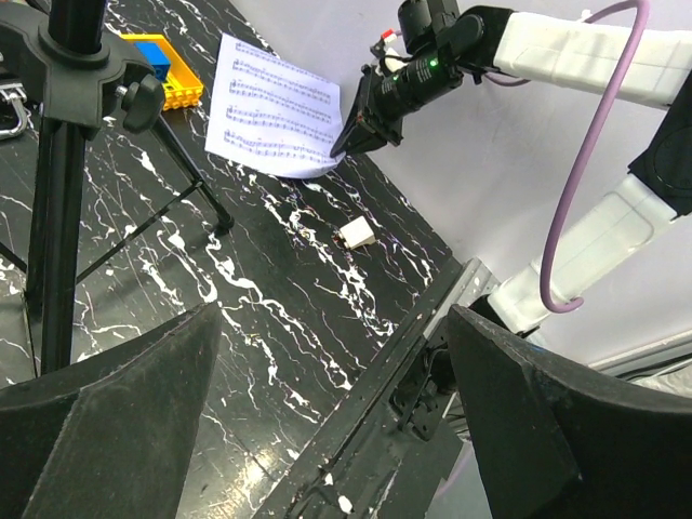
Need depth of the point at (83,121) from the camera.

17.3 cm

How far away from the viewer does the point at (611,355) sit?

72.7 cm

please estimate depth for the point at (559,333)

76.4 cm

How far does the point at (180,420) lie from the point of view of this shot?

11.3 cm

